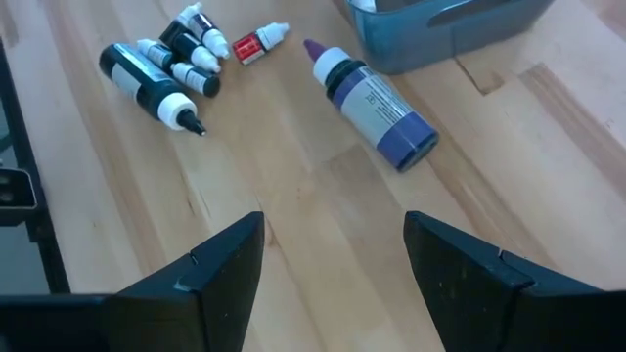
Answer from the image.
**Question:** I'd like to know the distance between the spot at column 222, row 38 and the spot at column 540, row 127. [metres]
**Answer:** 0.247 m.

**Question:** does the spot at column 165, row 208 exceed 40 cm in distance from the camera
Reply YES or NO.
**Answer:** NO.

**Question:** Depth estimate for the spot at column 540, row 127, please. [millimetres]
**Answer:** 204 mm.

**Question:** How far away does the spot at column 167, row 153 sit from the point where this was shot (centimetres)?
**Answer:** 27.4 cm.

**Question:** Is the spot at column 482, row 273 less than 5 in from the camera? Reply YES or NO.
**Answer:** YES.

